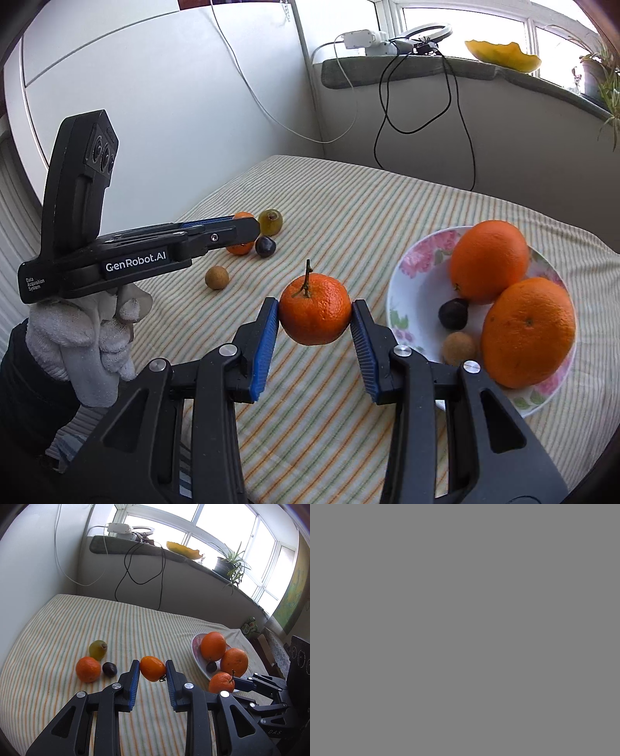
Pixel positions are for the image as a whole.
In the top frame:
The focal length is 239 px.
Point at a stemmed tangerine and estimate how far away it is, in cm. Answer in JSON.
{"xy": [314, 314], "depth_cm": 10.2}
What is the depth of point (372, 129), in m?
0.523
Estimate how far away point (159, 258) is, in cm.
9.8
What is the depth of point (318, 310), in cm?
10.3
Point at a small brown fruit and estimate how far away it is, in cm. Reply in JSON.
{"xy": [459, 347], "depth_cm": 12.6}
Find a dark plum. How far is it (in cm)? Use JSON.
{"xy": [452, 314], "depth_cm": 15.0}
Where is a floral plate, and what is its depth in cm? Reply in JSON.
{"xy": [411, 267], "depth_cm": 18.5}
